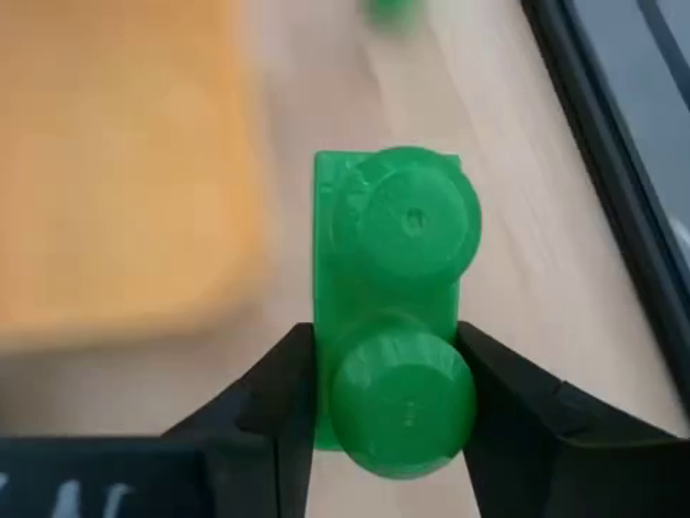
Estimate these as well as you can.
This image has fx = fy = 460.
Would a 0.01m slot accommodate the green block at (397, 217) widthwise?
No
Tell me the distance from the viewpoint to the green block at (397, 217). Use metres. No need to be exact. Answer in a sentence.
The camera sees the green block at (397, 217) at a depth of 0.08m.
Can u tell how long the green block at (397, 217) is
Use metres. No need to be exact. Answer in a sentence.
Lengthwise, the green block at (397, 217) comes in at around 0.06m.
